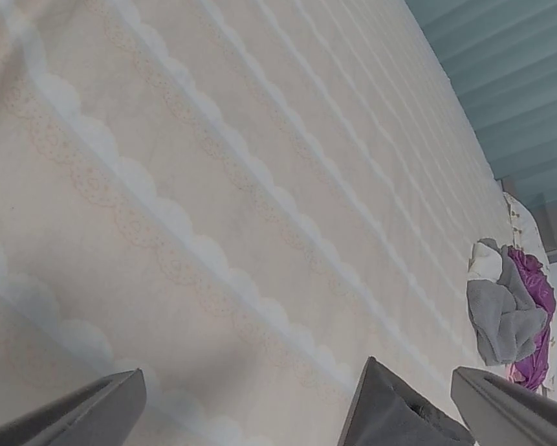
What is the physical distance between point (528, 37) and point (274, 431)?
1.653 m

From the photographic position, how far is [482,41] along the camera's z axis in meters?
1.180

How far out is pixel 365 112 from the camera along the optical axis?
39.8 centimetres

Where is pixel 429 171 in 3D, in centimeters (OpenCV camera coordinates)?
(25.7, -8.8, 53.3)

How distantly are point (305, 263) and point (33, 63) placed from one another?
20.8 centimetres

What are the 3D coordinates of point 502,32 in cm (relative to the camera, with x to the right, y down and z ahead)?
(93.9, -81.1, 111.6)

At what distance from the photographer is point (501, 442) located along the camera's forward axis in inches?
2.50

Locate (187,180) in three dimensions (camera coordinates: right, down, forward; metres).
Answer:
(-0.053, -0.025, 0.191)

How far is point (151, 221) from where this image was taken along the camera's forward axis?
16.8cm

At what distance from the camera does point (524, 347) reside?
50.3 centimetres

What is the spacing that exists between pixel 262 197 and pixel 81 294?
0.436 ft

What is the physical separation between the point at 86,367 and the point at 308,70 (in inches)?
12.40

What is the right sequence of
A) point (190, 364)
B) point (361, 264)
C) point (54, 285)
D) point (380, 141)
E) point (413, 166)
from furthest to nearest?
point (413, 166) > point (380, 141) > point (361, 264) > point (190, 364) > point (54, 285)

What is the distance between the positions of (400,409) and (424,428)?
5.5 centimetres

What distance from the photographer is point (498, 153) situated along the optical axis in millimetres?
1488

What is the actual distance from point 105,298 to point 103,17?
0.160 m

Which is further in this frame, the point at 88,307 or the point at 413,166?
the point at 413,166

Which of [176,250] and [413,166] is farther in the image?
[413,166]

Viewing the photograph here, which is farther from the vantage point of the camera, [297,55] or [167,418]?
[297,55]

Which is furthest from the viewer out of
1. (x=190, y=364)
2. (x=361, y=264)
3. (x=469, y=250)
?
(x=469, y=250)

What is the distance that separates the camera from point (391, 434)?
0.779 ft

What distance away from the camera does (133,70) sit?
0.588 feet

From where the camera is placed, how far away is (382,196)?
366 millimetres
